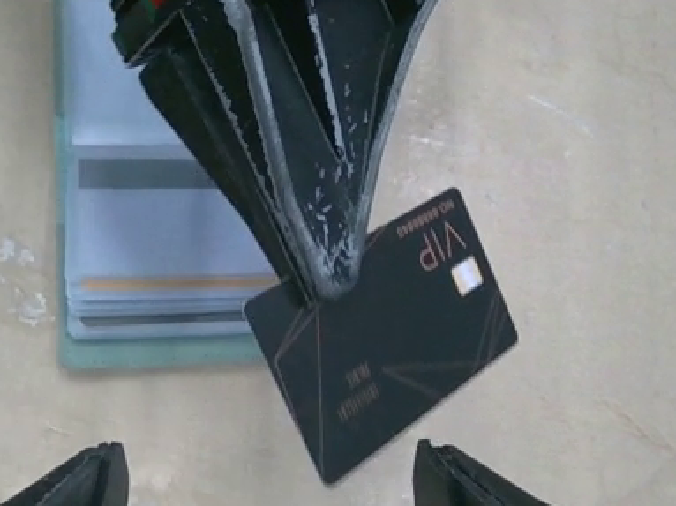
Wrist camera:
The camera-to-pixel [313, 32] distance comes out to 19.0 centimetres.
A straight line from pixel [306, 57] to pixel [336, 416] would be 9.3 centimetres long.
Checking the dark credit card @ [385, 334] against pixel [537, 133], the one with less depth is the dark credit card @ [385, 334].
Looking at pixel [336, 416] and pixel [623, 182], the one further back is pixel [623, 182].
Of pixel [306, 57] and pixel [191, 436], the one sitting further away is pixel [191, 436].
